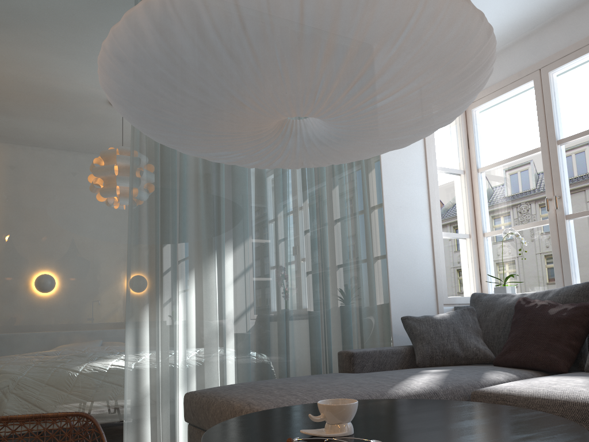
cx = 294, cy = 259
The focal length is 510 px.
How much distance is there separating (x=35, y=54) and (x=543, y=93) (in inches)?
129

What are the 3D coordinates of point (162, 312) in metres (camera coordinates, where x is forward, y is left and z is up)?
(2.79, 0.72, -0.29)

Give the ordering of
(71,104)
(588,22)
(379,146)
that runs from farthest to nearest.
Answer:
1. (588,22)
2. (71,104)
3. (379,146)

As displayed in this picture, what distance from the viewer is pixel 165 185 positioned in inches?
114

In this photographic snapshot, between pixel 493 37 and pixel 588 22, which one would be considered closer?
pixel 493 37

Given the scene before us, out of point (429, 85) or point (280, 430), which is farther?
point (429, 85)

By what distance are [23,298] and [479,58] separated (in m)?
2.24

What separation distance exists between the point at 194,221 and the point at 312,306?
92 centimetres

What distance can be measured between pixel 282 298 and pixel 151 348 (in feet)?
2.78

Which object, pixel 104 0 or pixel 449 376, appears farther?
pixel 104 0

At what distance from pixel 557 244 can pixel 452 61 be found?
238cm

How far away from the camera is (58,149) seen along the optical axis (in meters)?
2.64

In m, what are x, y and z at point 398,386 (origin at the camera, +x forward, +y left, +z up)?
(2.21, -0.45, -0.55)

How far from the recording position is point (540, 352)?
2610mm

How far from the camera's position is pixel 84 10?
2797 mm

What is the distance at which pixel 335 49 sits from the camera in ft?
4.79

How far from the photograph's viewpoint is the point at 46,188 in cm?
258

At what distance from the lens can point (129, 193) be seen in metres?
2.79

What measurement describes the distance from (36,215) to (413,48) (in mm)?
1983

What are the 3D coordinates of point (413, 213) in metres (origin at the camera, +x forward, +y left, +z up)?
(3.81, -0.89, 0.34)

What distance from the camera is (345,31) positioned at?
1408mm

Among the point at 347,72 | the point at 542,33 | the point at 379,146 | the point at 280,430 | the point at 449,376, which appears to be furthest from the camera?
the point at 542,33

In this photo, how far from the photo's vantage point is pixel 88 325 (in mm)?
2591
